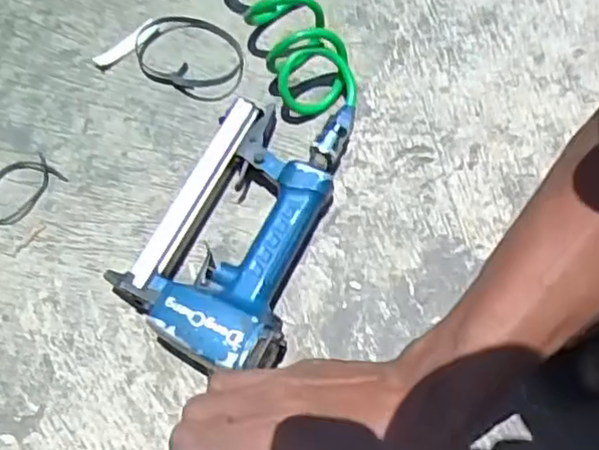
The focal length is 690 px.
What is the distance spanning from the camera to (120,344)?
1.735 ft

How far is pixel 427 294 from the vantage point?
0.534 meters

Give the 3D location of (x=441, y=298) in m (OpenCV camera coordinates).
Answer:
(0.109, 0.057, 0.533)

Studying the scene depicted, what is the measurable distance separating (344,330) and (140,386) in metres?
0.159

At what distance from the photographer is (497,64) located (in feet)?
1.942

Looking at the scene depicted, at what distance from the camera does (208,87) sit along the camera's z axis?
1.931ft

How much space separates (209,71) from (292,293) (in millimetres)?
207

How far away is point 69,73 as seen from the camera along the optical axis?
60.1cm

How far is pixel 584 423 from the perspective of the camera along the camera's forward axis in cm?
49.3

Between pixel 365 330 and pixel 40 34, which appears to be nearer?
pixel 365 330

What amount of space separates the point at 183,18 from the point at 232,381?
0.358 m

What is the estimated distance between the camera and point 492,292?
0.332m

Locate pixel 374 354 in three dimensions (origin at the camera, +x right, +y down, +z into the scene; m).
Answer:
(0.057, 0.098, 0.523)

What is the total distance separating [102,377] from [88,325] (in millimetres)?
42

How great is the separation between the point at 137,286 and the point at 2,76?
0.797 feet

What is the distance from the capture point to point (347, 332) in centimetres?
52.8

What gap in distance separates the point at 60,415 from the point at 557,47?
1.646 ft

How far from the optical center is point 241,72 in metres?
0.596

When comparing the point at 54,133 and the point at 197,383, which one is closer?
the point at 197,383

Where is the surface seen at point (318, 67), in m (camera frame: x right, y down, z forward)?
(0.016, -0.135, 0.595)
